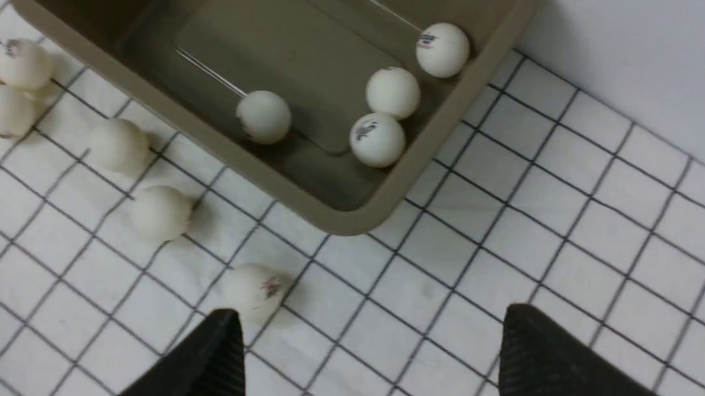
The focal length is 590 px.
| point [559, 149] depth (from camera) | 45 cm |
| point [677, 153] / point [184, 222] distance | 37 cm |
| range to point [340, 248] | 43 cm |
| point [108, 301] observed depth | 43 cm |
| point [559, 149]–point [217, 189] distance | 26 cm |
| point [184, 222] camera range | 42 cm |
